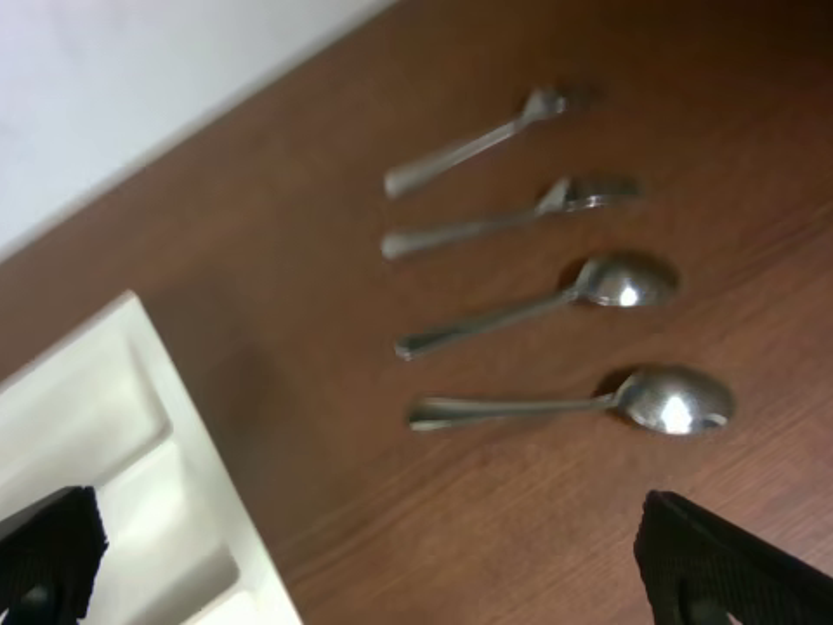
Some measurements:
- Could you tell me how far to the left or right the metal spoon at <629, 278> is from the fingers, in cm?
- Right 16.8 cm.
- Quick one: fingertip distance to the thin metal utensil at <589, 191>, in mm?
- 356 mm.
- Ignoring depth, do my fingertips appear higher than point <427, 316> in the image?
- No.
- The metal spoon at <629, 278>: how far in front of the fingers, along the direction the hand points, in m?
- 0.263 m.
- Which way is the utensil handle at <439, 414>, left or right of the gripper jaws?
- Right.
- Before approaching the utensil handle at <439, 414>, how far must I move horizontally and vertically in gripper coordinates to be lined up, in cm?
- Right 4.7 cm, down 13.5 cm.
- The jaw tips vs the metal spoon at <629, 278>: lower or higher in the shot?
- Lower.
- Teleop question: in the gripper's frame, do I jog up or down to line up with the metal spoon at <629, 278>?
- Down.
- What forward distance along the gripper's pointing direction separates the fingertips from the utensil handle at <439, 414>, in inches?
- 8.8 in.
